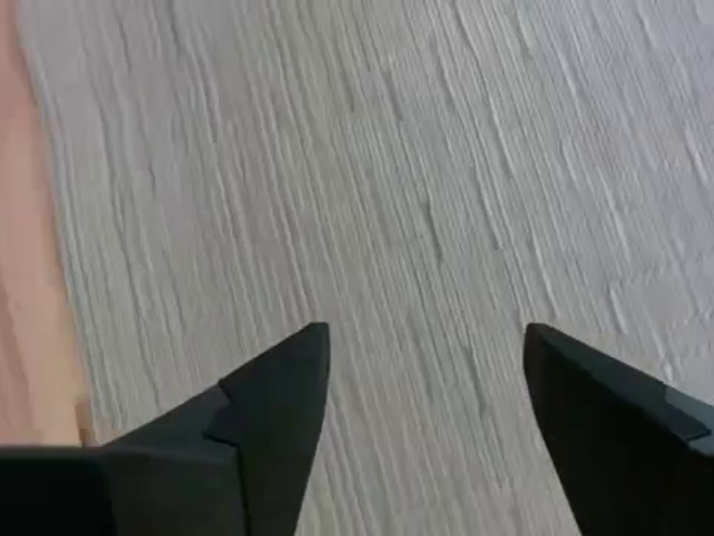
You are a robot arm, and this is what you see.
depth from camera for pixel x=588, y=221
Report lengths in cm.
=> 17.8cm.
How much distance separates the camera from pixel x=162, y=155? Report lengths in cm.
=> 20.9cm.
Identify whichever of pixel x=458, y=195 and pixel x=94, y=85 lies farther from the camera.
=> Pixel x=94, y=85.
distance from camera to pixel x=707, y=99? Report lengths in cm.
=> 17.6cm.
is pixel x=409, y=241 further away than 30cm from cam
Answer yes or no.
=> No.
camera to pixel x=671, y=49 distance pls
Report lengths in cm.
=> 18.1cm.
